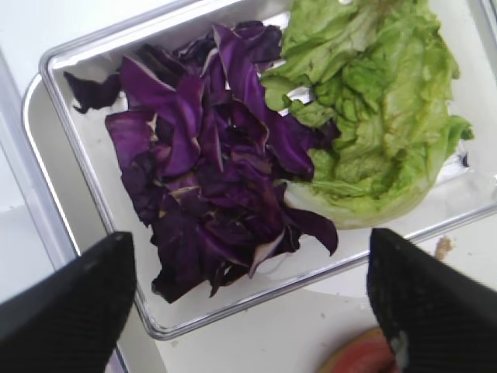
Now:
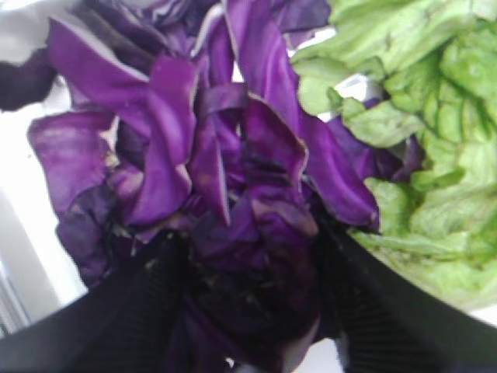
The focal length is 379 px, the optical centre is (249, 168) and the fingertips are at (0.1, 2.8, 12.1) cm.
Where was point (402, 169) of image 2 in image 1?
[325, 138]
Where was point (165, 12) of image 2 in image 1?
[185, 52]
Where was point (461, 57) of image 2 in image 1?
[350, 72]
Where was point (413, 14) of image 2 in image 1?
[323, 50]
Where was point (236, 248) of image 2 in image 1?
[227, 189]
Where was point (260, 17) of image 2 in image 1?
[240, 54]
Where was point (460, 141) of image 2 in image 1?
[356, 120]
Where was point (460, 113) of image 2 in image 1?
[354, 104]
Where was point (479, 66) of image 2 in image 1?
[359, 76]
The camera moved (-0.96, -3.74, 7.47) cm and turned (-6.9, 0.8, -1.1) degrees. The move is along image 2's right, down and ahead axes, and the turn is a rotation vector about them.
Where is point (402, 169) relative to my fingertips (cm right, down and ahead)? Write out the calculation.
In image 1: (325, 138)
Lens distortion: small
Corrected for the turn = (325, 138) rotated by (6.9, -0.8, 1.1) degrees = (322, 93)
Disparity in x = 322 - 402 = -80 px
Pixels from centre = 322 - 249 = 73 px
Depth = (focal length * move right - pixels from centre * move ahead) / disparity = (379 * (-0.96) - 73 * 7.47) / (-80) = (-363.84 - 545.31) / (-80) = -909.15 / (-80) = 11.4 cm
Right of the camera = (x - centre x) * depth / focal length = (402 - 249) * 11.4 / 379 = 4.6 cm
Down from the camera = (y - centre y) * depth / focal length = (169 - 168) * 11.4 / 379 = 0.0 cm
Offset = (right, down, depth) - fingertips = (4.6, 0.0, 11.4) - (0.1, 2.8, 12.1) = (4.5, -2.8, -0.7) cm
Would the fingertips close on that exact spot? no
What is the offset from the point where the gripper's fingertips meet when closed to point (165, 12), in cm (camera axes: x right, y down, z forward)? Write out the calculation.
In image 1: (185, 52)
Lens distortion: small
Corrected for the turn = (185, 52) rotated by (6.9, -0.8, 1.1) degrees = (179, -2)
Disparity in x = 179 - 165 = 14 px
Pixels from centre = 179 - 249 = -70 px
Depth = (focal length * move right - pixels from centre * move ahead) / disparity = (379 * (-0.96) - (-70) * 7.47) / 14 = (-363.84 - (-522.9)) / 14 = 159.06 / 14 = 11.4 cm
Right of the camera = (x - centre x) * depth / focal length = (165 - 249) * 11.4 / 379 = -2.5 cm
Down from the camera = (y - centre y) * depth / focal length = (12 - 168) * 11.4 / 379 = -4.7 cm
Offset = (right, down, depth) - fingertips = (-2.5, -4.7, 11.4) - (0.1, 2.8, 12.1) = (-2.6, -7.5, -0.7) cm
Would the fingertips close on that exact spot? no
